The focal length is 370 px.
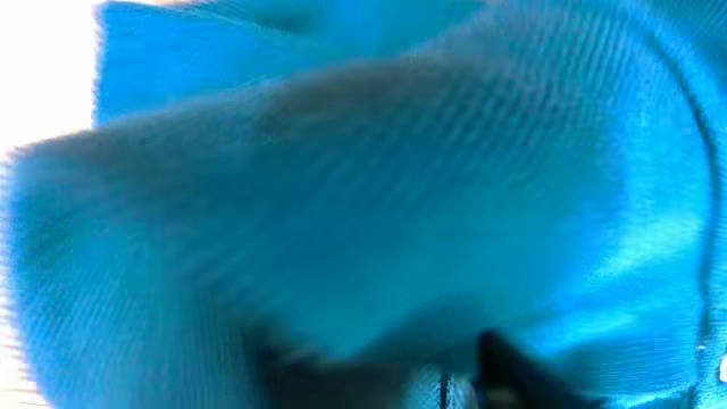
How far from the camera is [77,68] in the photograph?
0.08 m

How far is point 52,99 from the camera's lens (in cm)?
8.1

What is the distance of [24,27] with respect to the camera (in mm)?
77

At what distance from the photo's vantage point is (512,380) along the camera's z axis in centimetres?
6.7

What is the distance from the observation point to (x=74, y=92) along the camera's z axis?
83 mm

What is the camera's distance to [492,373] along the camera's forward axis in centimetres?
7.6
